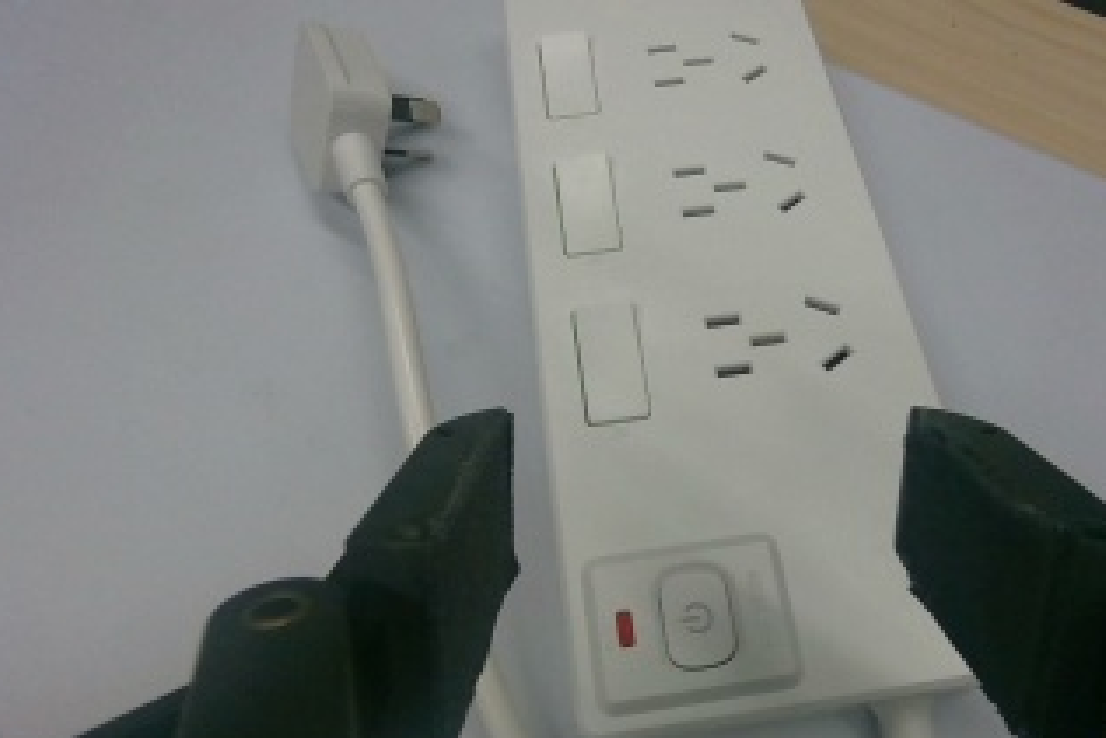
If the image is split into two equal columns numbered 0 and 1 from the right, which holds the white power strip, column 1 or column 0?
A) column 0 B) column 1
A)
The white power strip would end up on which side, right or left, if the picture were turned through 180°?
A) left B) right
A)
